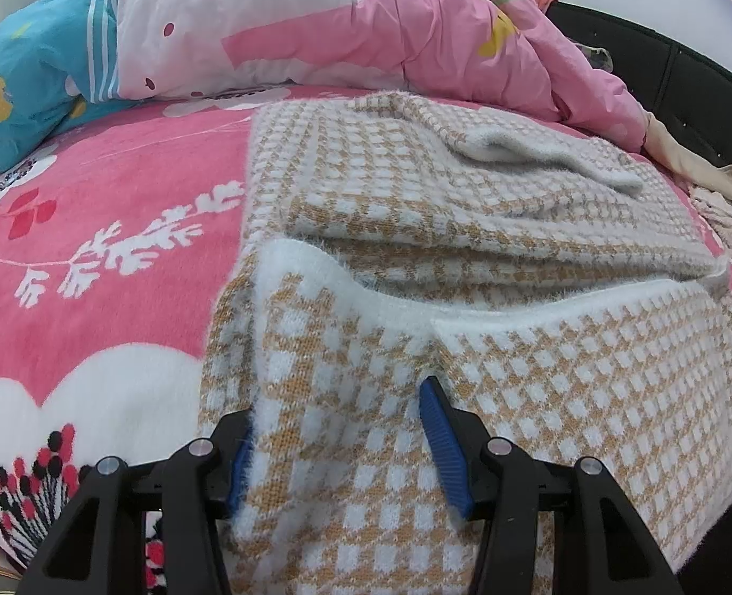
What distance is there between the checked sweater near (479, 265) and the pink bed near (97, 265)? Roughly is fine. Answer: 213 millimetres
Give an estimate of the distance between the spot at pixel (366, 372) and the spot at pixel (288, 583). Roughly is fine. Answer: 73 millimetres
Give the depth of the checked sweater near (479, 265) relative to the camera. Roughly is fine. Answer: 141 millimetres
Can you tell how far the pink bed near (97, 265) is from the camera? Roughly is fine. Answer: 149 millimetres
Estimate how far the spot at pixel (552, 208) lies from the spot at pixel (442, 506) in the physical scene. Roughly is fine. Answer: 167 millimetres
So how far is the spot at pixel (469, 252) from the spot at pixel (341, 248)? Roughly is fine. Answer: 56 millimetres
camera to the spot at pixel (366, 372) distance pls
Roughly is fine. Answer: 106 millimetres
